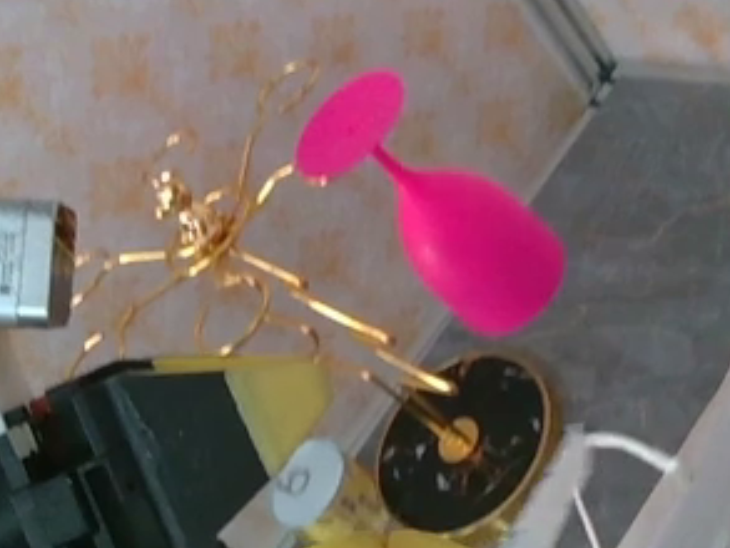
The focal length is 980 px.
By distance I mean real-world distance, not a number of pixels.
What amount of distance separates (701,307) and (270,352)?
366 mm

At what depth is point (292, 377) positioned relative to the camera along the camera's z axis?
31.2cm

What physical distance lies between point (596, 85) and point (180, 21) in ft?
1.437

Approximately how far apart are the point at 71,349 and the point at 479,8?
47.2 cm

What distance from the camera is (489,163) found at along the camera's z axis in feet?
3.111

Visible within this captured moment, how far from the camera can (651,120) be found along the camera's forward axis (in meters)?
0.850

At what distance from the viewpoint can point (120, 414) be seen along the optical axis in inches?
11.50

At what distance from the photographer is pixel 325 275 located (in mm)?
876

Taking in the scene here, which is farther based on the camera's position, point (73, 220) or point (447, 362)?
point (447, 362)

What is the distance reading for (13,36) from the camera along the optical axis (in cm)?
68.1

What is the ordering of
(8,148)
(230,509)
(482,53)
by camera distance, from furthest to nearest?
1. (482,53)
2. (8,148)
3. (230,509)

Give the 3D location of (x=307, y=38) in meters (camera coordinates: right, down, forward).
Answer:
(-0.048, -0.197, 0.807)

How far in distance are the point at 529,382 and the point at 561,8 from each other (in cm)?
38.7

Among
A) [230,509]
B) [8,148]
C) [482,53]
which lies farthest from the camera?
[482,53]

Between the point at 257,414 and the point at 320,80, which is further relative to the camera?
the point at 320,80

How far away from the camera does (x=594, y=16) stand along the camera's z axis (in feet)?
3.030

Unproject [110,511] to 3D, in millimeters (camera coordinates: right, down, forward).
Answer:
(-75, 70, 296)

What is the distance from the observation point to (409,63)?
2.851 feet

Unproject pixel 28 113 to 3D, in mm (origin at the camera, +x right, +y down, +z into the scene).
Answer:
(-242, -116, 700)

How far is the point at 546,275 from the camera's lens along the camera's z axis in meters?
0.594

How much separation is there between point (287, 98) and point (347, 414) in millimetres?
293

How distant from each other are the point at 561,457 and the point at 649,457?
1.110ft

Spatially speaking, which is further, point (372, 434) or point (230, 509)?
point (372, 434)
